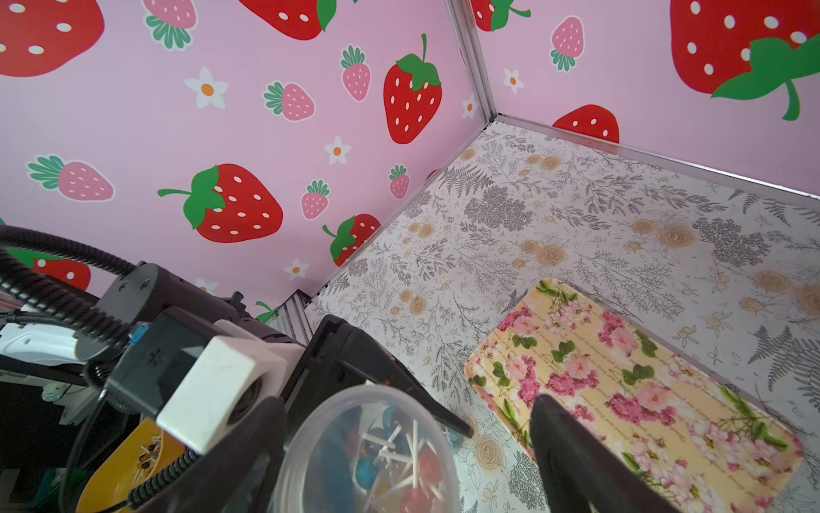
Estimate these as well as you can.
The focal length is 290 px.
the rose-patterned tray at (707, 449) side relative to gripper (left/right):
right
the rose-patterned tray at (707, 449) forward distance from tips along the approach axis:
13.0 cm
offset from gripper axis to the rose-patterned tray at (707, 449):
32.9 cm right; 23.3 cm down
